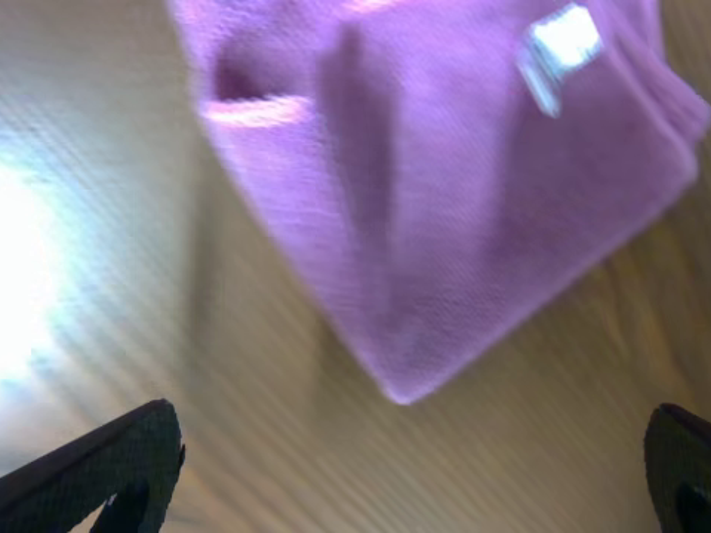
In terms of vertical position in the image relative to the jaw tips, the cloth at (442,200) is further up.
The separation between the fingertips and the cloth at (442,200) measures 91 mm.
